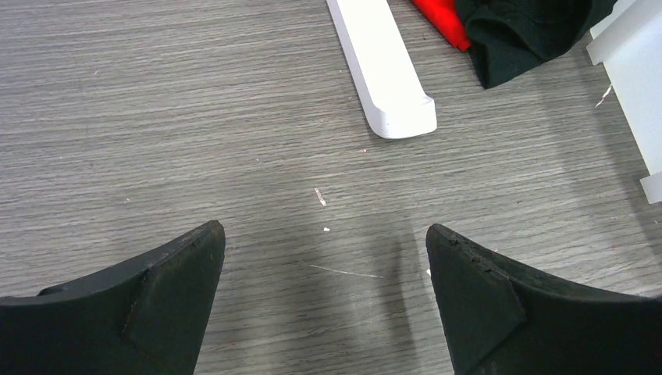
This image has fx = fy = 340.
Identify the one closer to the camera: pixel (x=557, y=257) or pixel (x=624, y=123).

Pixel (x=557, y=257).

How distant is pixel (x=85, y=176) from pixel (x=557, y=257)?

25.2 cm.

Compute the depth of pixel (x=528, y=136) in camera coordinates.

19.4 cm.

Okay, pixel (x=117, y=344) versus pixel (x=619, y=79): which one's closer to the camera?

Pixel (x=117, y=344).

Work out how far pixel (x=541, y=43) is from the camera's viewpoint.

19.8 cm.

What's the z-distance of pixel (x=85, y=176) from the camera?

18.0 cm.

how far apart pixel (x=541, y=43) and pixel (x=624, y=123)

6.9 cm.

